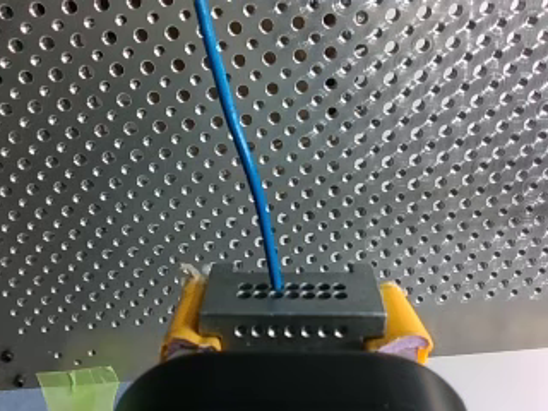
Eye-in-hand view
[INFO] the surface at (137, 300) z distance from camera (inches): 17
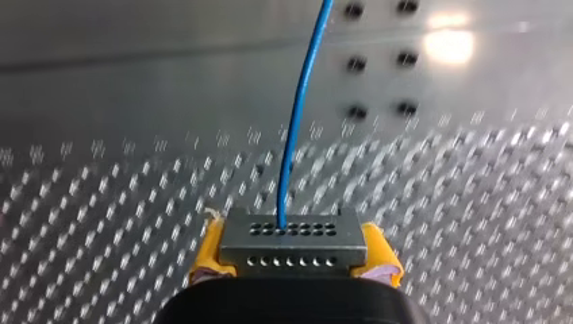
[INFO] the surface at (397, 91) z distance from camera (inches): 10
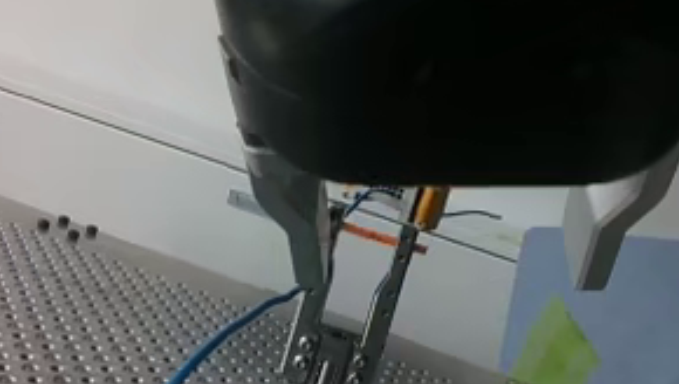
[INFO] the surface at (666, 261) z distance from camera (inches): 39
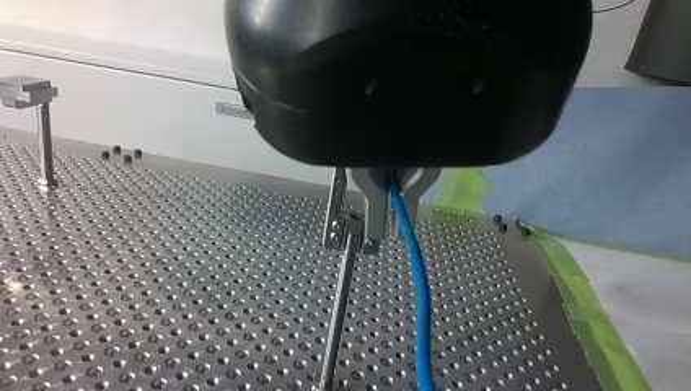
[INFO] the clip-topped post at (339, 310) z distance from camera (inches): 12
